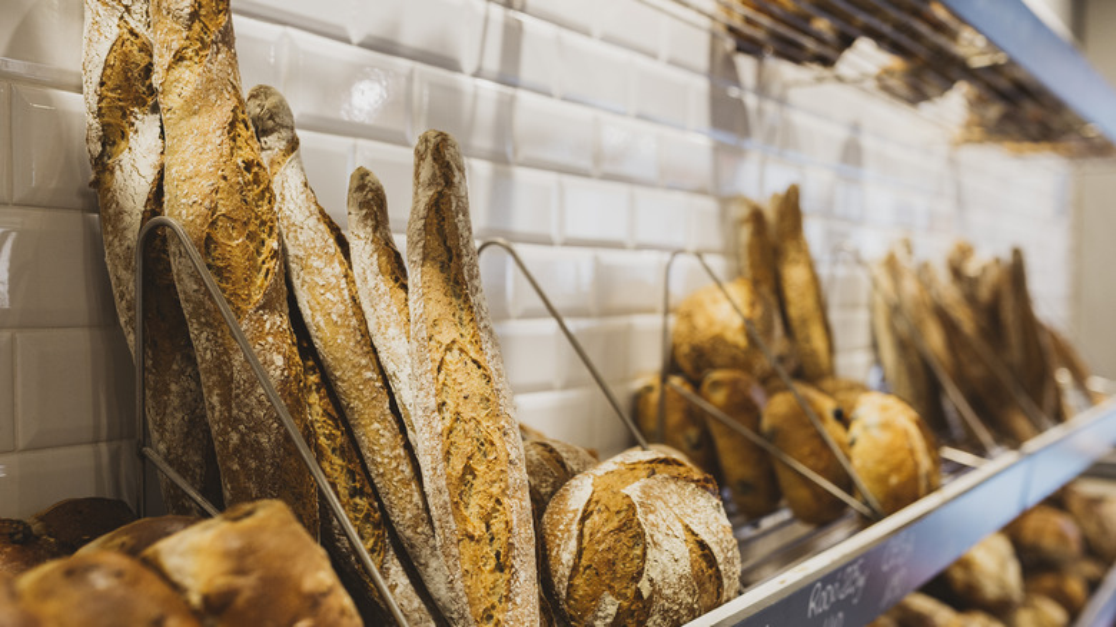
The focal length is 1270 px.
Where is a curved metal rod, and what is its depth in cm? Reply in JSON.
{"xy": [783, 377], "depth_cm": 152.6}
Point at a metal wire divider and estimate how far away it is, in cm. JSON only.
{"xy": [266, 391], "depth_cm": 101.9}
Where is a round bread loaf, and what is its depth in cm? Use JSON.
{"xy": [807, 453], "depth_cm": 156.1}
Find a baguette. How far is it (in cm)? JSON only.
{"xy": [346, 344], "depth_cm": 110.1}
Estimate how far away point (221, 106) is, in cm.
106.4
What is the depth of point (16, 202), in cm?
109.3
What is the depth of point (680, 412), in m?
1.605
